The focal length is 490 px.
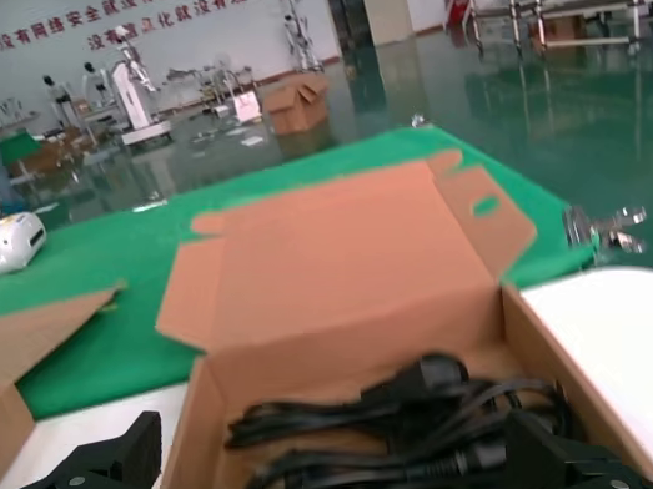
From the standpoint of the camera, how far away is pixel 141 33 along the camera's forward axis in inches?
235.65

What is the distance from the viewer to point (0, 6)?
5.615m

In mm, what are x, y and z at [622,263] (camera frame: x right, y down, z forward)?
(265, 17, 448)

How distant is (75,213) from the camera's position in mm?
3891

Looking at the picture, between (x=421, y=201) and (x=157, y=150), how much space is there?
514.8 centimetres

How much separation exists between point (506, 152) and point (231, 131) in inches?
117.22

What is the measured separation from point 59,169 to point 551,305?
6391mm

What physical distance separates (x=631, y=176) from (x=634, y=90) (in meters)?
1.382

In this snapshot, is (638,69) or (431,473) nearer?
(431,473)

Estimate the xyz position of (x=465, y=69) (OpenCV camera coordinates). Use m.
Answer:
(1.326, -1.686, 4.683)

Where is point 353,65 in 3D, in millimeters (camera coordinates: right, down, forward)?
(341, -2249, 6073)

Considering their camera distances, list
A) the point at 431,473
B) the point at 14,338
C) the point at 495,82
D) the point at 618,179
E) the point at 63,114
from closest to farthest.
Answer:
the point at 431,473 < the point at 14,338 < the point at 618,179 < the point at 495,82 < the point at 63,114

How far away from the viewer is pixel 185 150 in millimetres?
4805

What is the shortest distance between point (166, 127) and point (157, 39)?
1352mm

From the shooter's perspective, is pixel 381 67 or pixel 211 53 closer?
pixel 381 67

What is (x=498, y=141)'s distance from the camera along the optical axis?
10.064ft

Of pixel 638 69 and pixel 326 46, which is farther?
pixel 326 46

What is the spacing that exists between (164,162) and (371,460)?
4667 mm

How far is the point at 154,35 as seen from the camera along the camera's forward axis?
6015mm

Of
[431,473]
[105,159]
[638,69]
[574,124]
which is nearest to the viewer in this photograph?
[431,473]

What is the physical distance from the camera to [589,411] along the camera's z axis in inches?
10.25

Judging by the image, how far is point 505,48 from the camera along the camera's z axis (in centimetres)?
490.7

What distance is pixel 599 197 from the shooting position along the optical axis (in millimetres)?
2235
